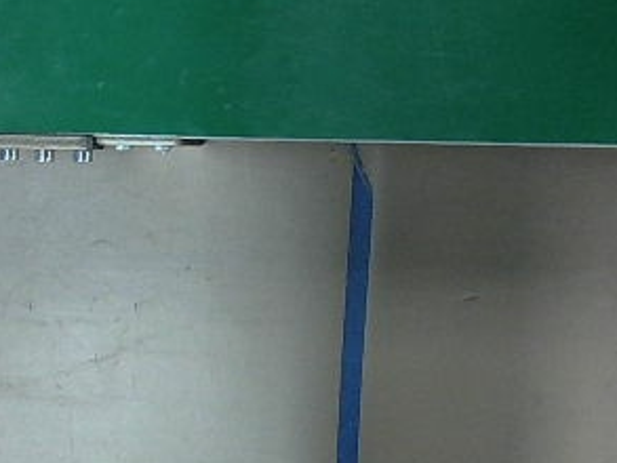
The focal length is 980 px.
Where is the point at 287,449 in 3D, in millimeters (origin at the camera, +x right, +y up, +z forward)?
(-10, -103, 454)

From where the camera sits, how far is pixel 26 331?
44.7cm

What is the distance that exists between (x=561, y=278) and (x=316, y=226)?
114mm

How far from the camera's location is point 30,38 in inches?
14.46

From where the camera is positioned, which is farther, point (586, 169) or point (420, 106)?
point (586, 169)

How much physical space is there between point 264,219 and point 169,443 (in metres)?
0.114

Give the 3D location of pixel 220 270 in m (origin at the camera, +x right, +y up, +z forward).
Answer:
(-0.041, -0.018, 0.447)

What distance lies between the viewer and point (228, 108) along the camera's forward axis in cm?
37.0

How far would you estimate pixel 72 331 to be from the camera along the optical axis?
0.448m

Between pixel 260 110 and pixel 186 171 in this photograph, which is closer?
pixel 260 110

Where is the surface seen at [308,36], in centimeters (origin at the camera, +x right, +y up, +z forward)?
(0.0, 7.2, 37.0)

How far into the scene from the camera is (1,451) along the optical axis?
451mm

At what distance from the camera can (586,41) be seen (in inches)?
14.68

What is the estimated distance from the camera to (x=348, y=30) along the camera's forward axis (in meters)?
0.370

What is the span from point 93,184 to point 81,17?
96 millimetres

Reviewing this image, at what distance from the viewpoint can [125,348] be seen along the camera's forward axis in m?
0.449

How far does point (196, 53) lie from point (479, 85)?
10.6 centimetres

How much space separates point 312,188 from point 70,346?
0.440 ft

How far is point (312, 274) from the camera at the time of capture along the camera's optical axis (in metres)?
0.448

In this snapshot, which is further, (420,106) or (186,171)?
(186,171)

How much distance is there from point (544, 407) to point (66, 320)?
226mm
